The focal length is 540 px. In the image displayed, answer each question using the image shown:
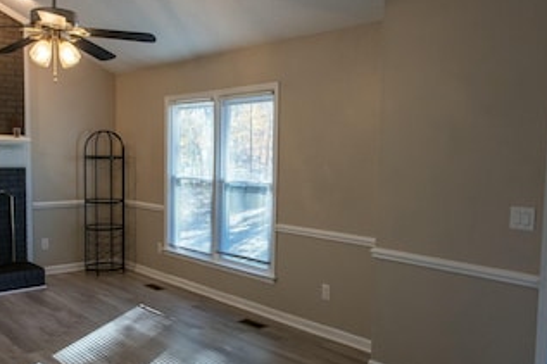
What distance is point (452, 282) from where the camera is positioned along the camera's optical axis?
10.5 ft

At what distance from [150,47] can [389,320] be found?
3639 millimetres

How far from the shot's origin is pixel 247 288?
5.03 m

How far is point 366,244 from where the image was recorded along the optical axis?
13.3 ft

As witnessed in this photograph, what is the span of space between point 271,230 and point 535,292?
238cm

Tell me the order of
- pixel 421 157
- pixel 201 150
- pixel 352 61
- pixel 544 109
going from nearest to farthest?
pixel 544 109 → pixel 421 157 → pixel 352 61 → pixel 201 150

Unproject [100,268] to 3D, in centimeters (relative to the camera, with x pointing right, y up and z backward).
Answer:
(-212, -106, -653)

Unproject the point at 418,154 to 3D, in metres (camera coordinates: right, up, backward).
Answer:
(0.89, 0.17, -3.35)

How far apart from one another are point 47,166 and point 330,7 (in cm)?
399

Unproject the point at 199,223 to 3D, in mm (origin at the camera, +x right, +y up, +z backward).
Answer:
(-793, -442, -5685)

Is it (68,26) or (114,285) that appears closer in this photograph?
(68,26)

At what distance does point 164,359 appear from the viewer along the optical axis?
3766mm

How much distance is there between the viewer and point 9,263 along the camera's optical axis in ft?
19.0

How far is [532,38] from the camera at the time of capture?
286 centimetres

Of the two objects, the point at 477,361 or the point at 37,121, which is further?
the point at 37,121

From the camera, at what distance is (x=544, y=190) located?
2.85 metres

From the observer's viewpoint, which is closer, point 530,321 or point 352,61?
point 530,321

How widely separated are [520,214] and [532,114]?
0.54 m

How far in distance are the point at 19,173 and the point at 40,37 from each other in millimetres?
3228

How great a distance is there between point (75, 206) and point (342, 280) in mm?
3730

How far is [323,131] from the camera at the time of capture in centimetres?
430

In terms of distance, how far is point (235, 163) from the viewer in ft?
17.2

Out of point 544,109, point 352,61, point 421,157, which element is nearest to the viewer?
point 544,109
